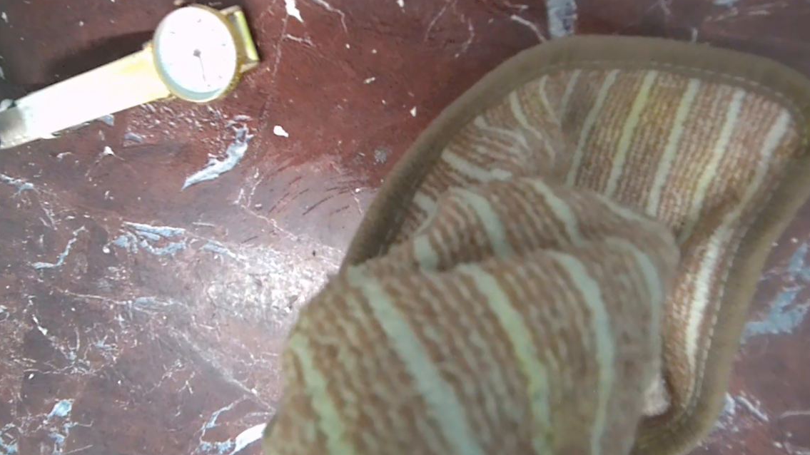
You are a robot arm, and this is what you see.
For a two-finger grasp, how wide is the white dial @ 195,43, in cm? Edge to edge, the white dial @ 195,43 spans 2.9 centimeters.
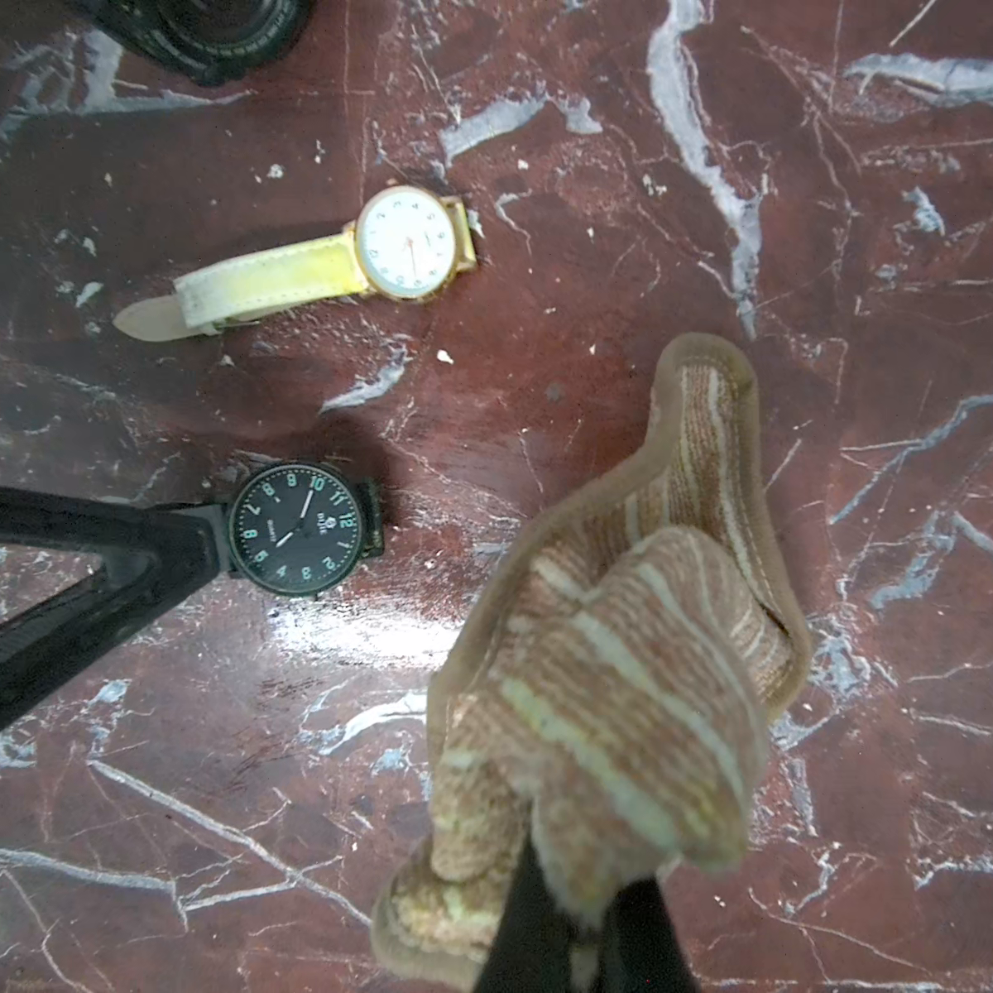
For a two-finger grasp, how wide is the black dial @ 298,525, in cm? Edge to edge, the black dial @ 298,525 spans 4.1 centimeters.
